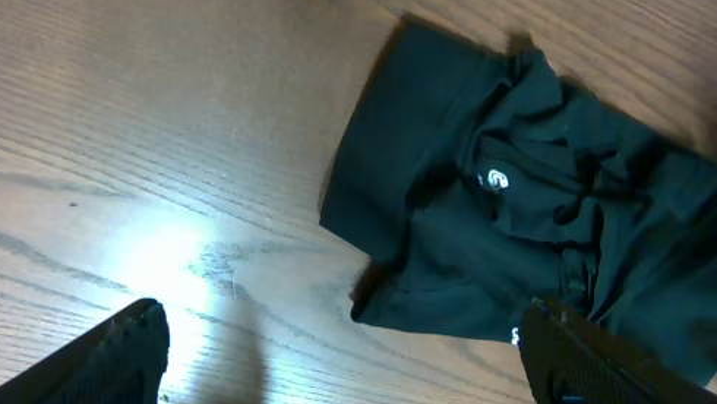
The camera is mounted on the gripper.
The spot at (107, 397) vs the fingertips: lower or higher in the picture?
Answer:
In the picture, the spot at (107, 397) appears lower than the fingertips.
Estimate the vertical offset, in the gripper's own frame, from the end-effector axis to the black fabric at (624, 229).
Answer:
The gripper's vertical error to the black fabric at (624, 229), expressed in its own frame, is 15.5 centimetres down.
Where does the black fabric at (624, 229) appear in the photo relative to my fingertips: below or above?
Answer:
In the photo, the black fabric at (624, 229) is above the fingertips.
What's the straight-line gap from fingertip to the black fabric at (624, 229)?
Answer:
The fingertips are 37.4 centimetres from the black fabric at (624, 229).
